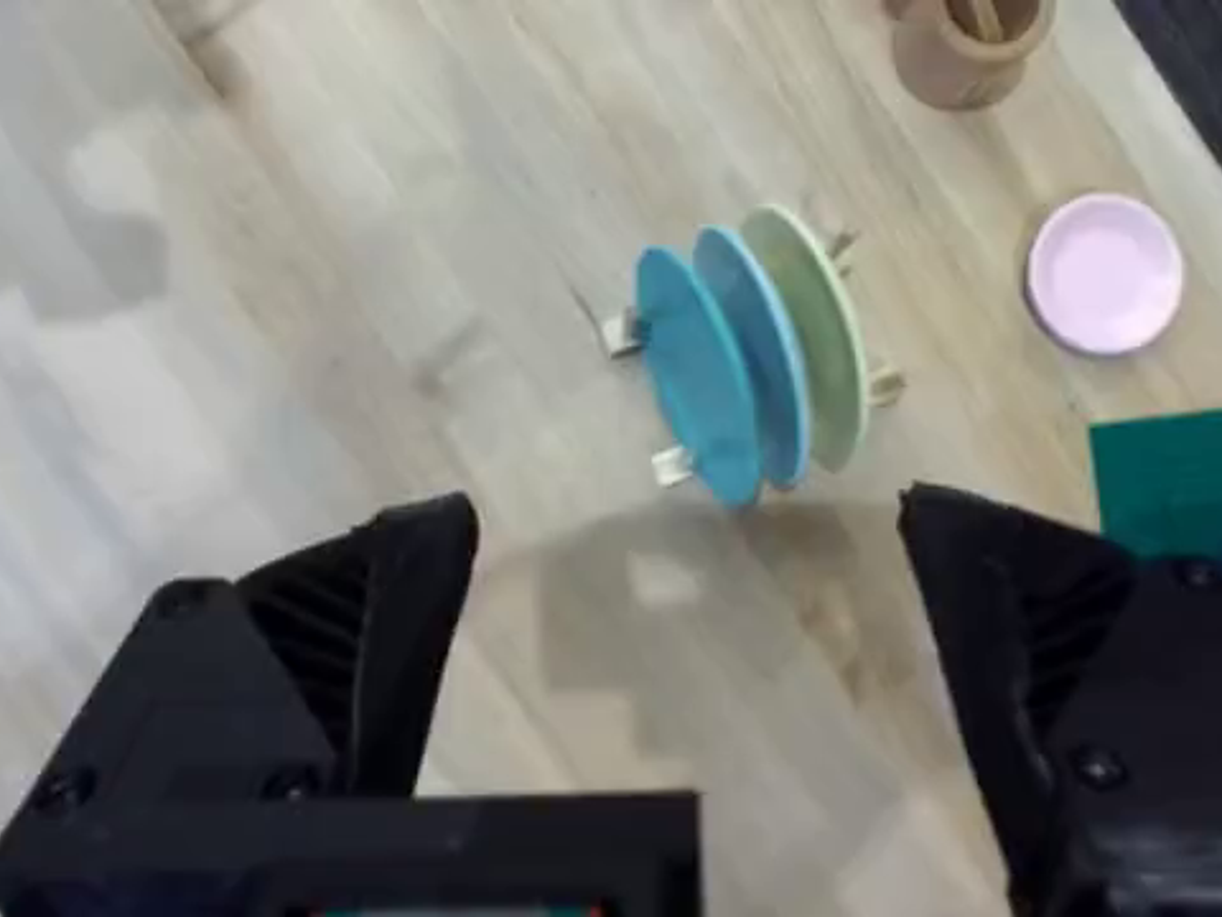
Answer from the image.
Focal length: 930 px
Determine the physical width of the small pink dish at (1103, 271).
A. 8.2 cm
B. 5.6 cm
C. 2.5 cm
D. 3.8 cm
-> A. 8.2 cm
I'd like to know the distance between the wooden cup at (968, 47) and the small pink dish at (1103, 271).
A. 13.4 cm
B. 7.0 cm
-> A. 13.4 cm
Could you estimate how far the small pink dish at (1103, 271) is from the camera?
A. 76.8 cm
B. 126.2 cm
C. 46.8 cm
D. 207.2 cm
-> C. 46.8 cm
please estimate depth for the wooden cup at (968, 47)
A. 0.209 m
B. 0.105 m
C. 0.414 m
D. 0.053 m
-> C. 0.414 m
